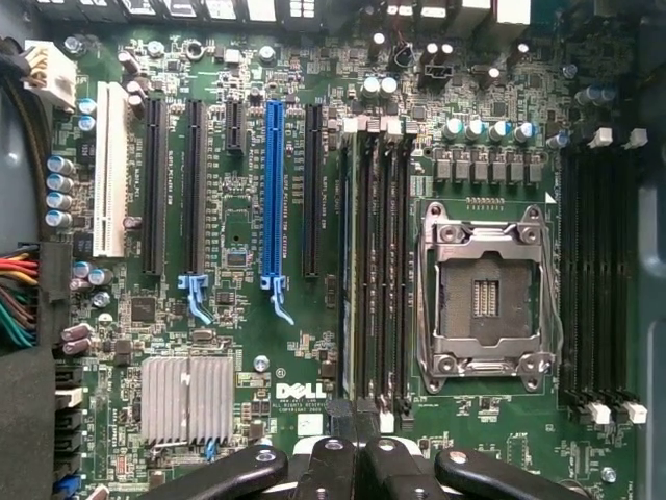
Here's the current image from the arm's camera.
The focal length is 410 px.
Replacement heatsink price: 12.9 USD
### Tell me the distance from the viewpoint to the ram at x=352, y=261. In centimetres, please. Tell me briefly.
21.5 centimetres.

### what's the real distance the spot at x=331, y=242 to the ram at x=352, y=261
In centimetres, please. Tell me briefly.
Approximately 1.6 centimetres.

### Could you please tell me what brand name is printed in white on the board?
The white lettering on the board reads DELL.

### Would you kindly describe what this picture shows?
It shows a green Dell computer motherboard from above, with expansion slots, memory slots, an empty processor socket and a silver heatsink, and black gripper fingers at the bottom edge.

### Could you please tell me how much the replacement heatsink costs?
12.9 USD

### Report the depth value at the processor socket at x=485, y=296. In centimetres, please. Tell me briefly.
Approximately 22.5 centimetres.

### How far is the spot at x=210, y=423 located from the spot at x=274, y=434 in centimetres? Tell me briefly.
About 3.4 centimetres apart.

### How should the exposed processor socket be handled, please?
Avoid touching its contacts.

